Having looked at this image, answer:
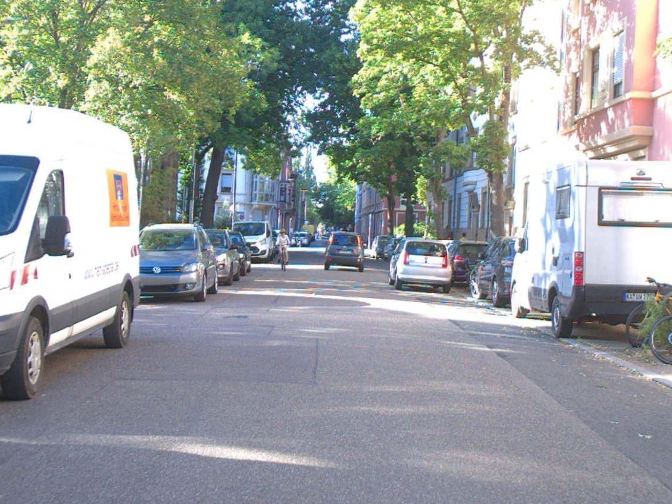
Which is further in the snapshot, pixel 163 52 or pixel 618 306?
pixel 163 52

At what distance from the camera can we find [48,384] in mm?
9194

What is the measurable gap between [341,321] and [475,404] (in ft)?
24.3

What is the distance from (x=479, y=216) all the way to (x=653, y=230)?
34.3 m

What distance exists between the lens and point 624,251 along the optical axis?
49.7 ft

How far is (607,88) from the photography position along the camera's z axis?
84.6 feet

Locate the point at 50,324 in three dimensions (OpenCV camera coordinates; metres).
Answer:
(-2.60, 0.62, 8.80)

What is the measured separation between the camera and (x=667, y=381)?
37.6ft

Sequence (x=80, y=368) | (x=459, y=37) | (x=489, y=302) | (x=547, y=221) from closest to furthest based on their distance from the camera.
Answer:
1. (x=80, y=368)
2. (x=547, y=221)
3. (x=489, y=302)
4. (x=459, y=37)

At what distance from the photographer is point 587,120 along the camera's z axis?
2770cm

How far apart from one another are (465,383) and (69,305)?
410 centimetres

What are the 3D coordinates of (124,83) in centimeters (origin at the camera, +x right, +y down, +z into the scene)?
(-526, -401, 2392)

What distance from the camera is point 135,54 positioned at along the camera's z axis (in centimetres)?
2276

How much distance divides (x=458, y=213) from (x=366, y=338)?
4418cm

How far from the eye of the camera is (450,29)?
3177cm

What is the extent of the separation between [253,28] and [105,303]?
145 ft

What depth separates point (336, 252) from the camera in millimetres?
38406

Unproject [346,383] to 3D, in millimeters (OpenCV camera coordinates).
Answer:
(108, 1246, 9614)

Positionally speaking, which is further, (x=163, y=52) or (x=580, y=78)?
(x=580, y=78)

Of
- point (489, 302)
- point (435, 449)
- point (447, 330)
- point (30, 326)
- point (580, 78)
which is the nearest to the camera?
point (435, 449)

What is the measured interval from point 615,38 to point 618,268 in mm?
12324

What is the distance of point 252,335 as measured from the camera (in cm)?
1334

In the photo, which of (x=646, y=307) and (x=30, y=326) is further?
(x=646, y=307)
